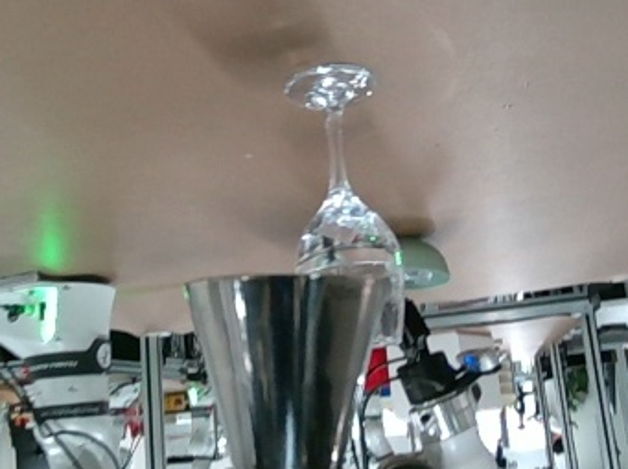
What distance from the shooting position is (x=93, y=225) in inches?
32.94

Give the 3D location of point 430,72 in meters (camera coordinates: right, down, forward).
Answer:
(0.086, -0.119, 0.530)

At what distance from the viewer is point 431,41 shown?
48.8 cm

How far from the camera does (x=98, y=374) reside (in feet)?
3.546

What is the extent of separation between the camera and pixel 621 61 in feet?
1.766

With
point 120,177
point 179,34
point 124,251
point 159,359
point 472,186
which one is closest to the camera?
point 179,34

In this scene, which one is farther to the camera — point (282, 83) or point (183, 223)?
point (183, 223)

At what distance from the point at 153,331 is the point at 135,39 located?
4.544 feet

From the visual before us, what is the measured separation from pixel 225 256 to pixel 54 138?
1.594ft

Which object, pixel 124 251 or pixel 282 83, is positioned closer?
pixel 282 83

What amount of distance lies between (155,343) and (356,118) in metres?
1.303

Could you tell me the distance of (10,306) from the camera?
1081 millimetres

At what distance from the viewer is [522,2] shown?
0.447 meters

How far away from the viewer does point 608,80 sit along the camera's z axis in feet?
1.869

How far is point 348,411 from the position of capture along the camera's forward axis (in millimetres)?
133

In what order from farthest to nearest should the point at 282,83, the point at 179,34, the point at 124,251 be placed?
the point at 124,251 → the point at 282,83 → the point at 179,34

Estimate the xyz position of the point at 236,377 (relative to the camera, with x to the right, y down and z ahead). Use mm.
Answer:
(-14, 26, 129)

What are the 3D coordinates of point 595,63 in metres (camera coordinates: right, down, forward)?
(0.213, -0.129, 0.538)

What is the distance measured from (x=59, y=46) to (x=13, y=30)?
30mm

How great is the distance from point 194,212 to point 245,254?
0.240 meters

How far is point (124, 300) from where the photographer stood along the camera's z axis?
1.313 m

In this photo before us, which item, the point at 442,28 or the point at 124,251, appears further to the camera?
the point at 124,251

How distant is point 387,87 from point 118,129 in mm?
218
